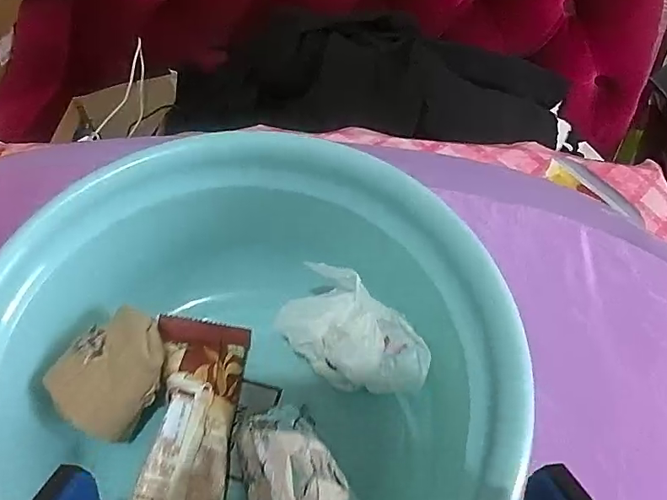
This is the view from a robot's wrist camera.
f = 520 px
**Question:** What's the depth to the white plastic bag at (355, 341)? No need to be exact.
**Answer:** 253 mm.

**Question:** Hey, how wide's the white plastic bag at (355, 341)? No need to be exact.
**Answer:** 70 mm.

